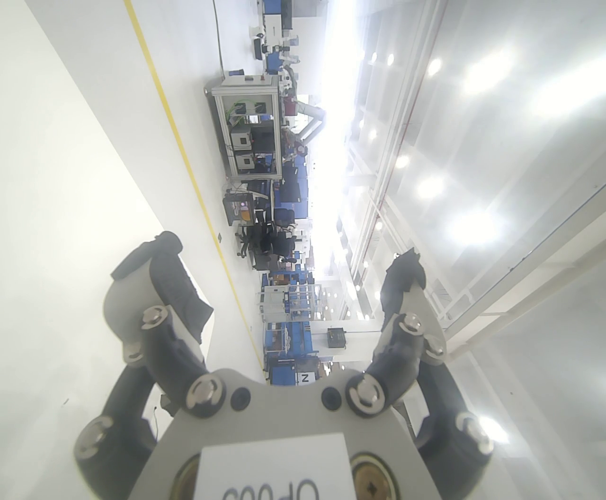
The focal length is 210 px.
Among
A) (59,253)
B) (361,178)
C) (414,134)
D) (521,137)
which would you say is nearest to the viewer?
(59,253)

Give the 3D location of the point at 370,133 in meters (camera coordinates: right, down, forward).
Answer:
(2.247, -3.249, 5.963)

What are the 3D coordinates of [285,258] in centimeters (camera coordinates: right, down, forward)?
(-15.5, 24.9, 529.3)

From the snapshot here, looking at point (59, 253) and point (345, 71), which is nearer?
point (59, 253)

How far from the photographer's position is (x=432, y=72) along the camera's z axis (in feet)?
14.161

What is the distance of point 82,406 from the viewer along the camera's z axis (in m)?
0.337

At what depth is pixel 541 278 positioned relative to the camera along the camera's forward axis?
3100mm

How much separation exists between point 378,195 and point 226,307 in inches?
208.71

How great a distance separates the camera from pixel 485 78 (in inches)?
131.37

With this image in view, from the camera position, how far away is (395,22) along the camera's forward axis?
15.381 ft

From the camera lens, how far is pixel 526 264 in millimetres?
3003

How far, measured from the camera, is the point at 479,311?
3860 millimetres

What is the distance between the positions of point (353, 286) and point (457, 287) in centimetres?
336.0

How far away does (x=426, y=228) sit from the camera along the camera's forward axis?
16.262 ft

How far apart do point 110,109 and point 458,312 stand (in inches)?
245.14

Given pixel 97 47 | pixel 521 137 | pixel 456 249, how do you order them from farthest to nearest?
pixel 456 249
pixel 521 137
pixel 97 47

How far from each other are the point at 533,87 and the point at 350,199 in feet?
14.151

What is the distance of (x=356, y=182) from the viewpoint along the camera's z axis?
6334mm

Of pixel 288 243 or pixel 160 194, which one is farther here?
pixel 288 243

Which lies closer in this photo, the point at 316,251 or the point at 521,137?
the point at 521,137

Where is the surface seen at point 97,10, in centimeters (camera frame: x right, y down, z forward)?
(-107.2, -131.2, 116.5)

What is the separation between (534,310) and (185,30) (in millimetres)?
6215

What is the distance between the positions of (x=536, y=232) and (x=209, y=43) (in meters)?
5.120
